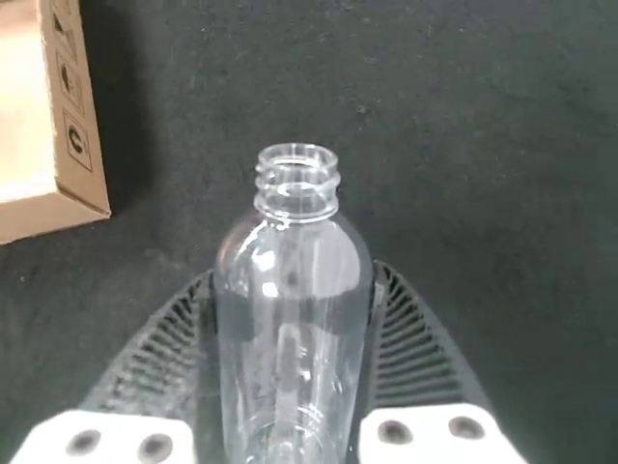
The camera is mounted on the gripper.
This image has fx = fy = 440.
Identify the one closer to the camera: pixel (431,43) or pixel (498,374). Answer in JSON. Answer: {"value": "pixel (498,374)"}
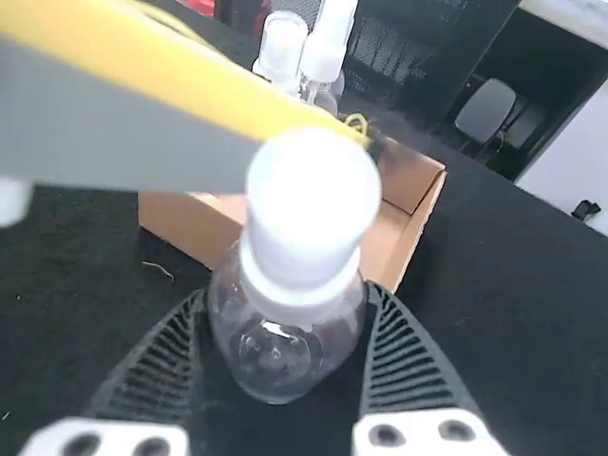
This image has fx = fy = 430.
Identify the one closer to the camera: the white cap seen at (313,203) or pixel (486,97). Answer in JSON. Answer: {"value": "white cap seen at (313,203)"}
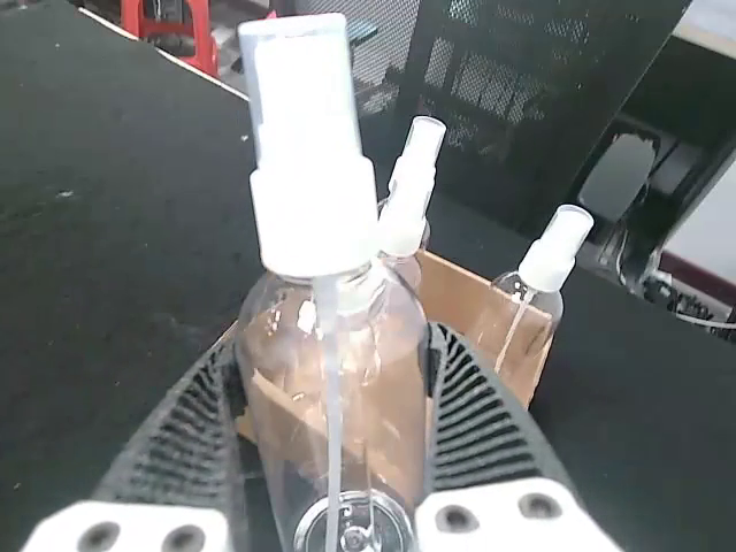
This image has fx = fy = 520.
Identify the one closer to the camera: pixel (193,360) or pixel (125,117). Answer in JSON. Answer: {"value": "pixel (193,360)"}
